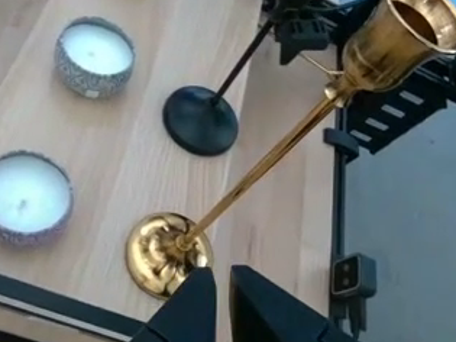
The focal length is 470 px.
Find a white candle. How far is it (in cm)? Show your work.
Position in the image: (99, 49)
Opposite edges: (64, 33), (129, 65)
Size in pixels = √((129 − 64)² + (65 − 33)²) = 72 px
Actual size ≈ 5.6 cm
Distance from the camera = focal length × actual size ÷ size in pixels = 470 × 5.6 ÷ 72 = 36.6 cm
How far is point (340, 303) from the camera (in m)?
0.554
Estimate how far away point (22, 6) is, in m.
0.586
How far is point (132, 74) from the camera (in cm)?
40.8
